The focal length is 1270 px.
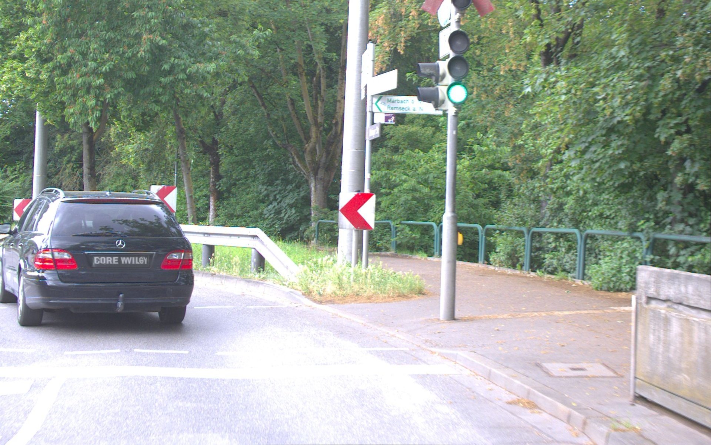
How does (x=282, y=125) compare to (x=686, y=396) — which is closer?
(x=686, y=396)

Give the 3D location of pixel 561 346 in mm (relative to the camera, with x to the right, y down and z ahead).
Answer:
(1956, 1199, 11893)

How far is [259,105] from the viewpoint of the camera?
145 ft

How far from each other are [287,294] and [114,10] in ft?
42.3

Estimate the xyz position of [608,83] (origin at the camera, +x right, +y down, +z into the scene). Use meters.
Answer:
(3.61, -1.88, 17.95)

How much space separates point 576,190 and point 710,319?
15613 millimetres

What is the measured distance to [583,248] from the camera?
22.8 meters

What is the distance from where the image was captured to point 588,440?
25.8ft

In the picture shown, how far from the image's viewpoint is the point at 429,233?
31.9m

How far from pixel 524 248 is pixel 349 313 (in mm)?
10533

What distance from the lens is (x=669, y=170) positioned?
1744 centimetres

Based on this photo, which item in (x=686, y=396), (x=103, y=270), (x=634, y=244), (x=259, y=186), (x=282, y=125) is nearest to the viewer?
(x=686, y=396)

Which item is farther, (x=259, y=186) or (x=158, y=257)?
(x=259, y=186)

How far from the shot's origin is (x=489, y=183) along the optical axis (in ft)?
114

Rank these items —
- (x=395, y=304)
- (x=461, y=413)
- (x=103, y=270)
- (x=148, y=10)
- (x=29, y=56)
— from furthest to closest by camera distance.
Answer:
(x=29, y=56), (x=148, y=10), (x=395, y=304), (x=103, y=270), (x=461, y=413)

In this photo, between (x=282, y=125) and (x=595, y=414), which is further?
(x=282, y=125)

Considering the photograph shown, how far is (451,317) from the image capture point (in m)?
14.1

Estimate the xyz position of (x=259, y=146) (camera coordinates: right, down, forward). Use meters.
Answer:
(-3.25, -2.48, 44.06)

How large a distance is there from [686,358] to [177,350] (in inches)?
226

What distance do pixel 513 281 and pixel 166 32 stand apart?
10.8m

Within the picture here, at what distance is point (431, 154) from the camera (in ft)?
109

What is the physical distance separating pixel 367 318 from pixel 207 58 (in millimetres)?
15465

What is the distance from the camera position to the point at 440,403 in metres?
9.31
